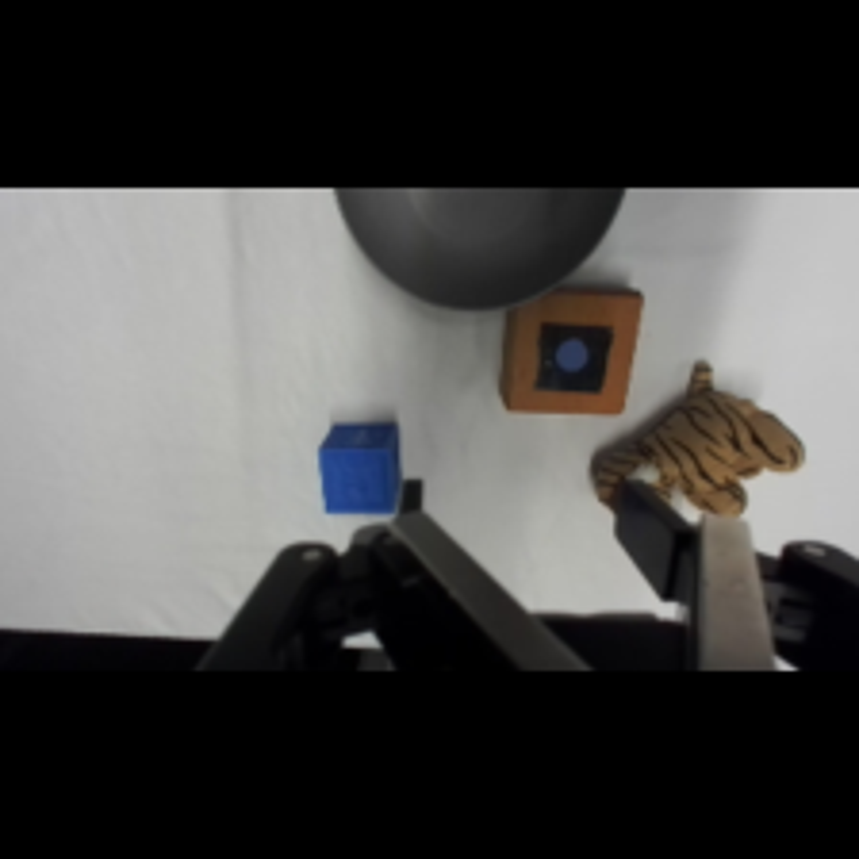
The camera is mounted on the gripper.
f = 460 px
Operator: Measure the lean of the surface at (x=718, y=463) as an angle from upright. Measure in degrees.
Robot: 68 deg
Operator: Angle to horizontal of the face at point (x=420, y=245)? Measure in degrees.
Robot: 49 deg
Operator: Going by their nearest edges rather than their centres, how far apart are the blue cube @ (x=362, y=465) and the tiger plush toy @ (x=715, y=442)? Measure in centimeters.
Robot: 15.9 centimetres
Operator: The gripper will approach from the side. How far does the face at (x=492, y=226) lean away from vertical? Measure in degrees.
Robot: 86 deg
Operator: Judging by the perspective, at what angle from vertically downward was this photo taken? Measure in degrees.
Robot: 20 deg
